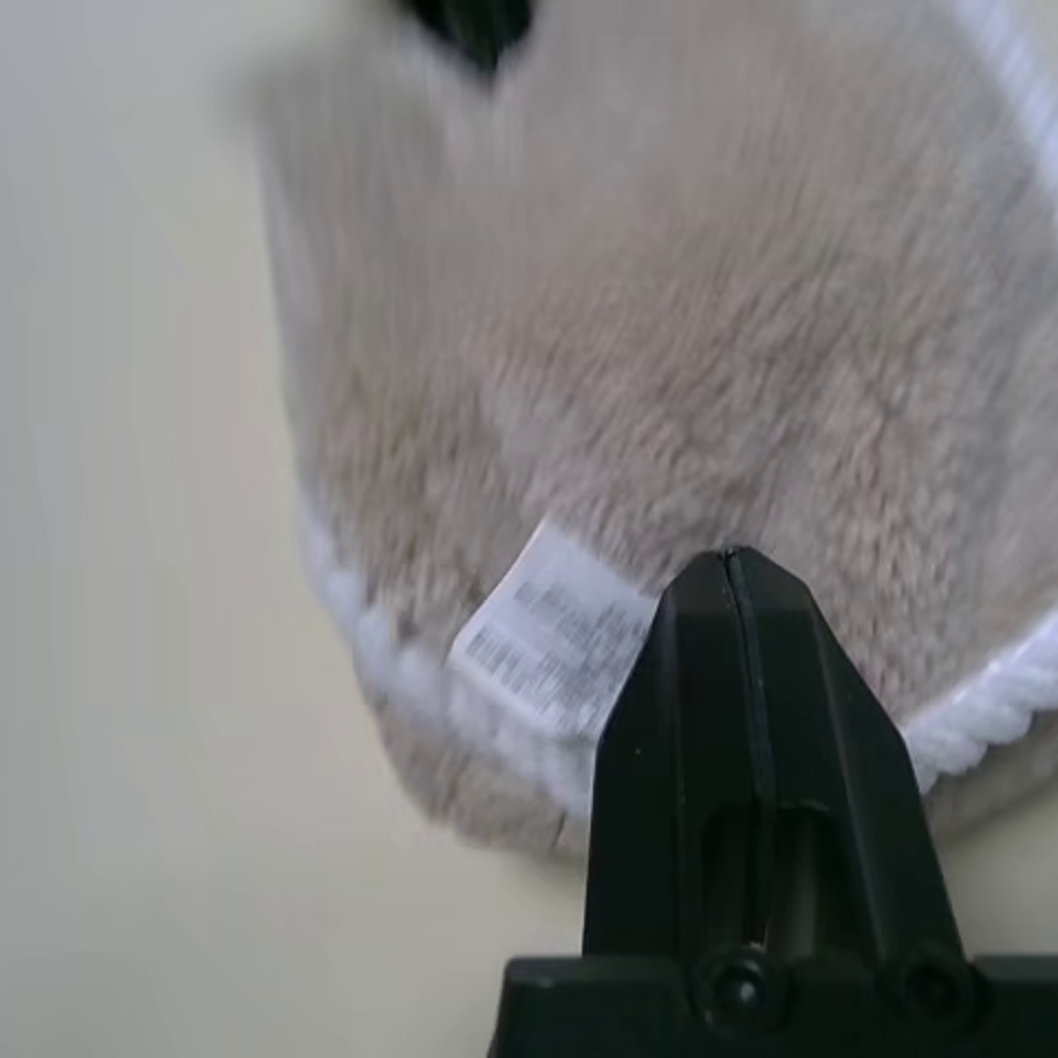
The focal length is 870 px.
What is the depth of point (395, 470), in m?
0.148
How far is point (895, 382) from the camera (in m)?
0.146
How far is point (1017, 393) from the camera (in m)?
0.145
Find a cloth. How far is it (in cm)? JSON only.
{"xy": [770, 276], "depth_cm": 15.1}
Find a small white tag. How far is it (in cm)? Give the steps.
Position in the image: (554, 640)
Endpoints: (510, 708), (608, 567)
Size in the image = sqrt((608 - 510)^2 + (708 - 567)^2) = 172 px
Real size: about 2.6 cm
Depth = focal length * real size / size in the image = 870 * 2.6 / 172 = 13.2 cm
